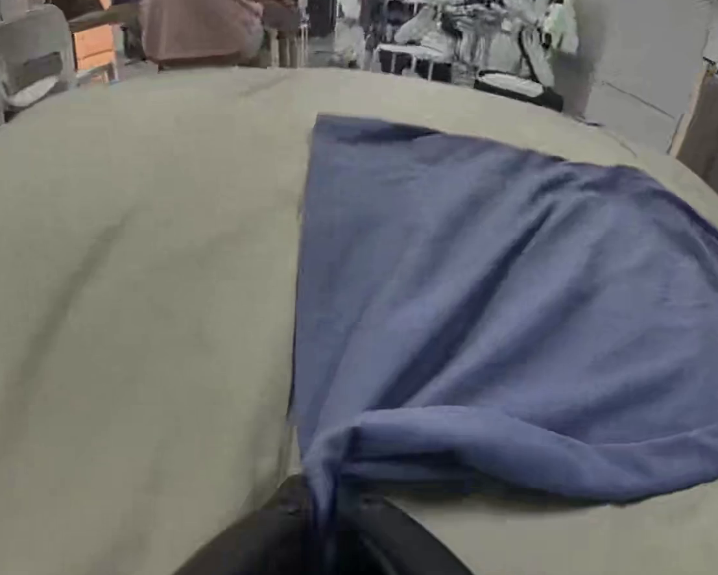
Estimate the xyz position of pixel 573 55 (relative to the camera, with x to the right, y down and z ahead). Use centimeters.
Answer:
(198.4, -213.6, 262.1)

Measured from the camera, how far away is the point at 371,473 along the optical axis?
0.119 m

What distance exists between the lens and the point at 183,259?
0.221m

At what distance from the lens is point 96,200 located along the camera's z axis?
0.274 m

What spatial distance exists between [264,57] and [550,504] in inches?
70.61

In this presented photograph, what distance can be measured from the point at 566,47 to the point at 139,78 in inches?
136.94

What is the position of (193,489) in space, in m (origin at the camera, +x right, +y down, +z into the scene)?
(-0.063, 0.077, 0.118)

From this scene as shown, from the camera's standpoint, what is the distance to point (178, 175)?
12.30 inches

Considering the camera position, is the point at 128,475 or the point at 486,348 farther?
the point at 486,348

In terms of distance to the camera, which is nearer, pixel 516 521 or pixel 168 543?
pixel 168 543

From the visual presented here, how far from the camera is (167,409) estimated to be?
0.142 meters

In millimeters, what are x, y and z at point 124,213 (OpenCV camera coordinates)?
(-189, -65, 258)

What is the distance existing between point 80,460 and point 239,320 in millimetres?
107

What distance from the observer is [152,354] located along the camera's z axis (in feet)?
0.536

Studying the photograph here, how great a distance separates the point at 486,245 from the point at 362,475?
0.184m

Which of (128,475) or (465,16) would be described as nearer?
(128,475)

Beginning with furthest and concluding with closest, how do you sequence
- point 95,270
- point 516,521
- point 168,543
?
point 95,270 → point 516,521 → point 168,543

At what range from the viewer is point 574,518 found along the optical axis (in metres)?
0.130

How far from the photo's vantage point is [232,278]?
0.695 ft

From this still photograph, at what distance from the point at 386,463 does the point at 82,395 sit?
0.474 feet

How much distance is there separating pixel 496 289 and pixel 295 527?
0.186m

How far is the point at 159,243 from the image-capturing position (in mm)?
232

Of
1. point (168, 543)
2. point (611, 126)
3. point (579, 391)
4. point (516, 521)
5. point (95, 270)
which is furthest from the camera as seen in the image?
point (611, 126)
